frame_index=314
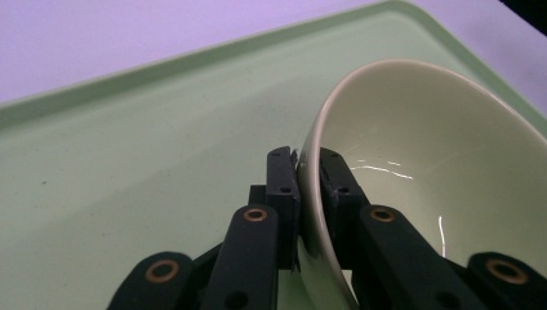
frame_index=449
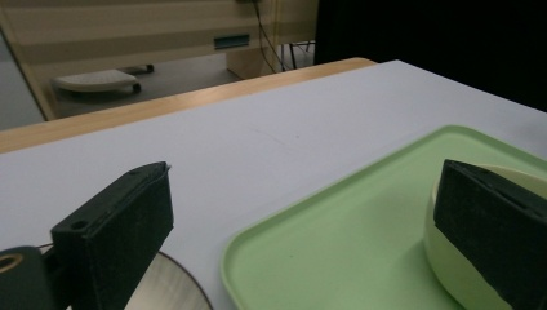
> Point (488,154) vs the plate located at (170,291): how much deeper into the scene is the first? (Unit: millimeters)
174
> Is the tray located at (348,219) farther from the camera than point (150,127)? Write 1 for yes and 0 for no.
0
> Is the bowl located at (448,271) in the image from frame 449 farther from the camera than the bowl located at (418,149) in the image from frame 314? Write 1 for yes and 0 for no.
1
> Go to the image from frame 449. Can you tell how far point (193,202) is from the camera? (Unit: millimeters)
251
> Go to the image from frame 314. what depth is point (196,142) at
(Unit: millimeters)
142
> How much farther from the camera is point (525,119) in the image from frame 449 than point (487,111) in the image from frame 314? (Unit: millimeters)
321
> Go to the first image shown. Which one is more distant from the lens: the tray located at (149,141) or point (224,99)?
point (224,99)
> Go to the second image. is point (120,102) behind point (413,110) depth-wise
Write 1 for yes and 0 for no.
1
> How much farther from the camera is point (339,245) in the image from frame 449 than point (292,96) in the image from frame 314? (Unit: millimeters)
46
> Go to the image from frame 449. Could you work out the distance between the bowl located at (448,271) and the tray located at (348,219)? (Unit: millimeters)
83
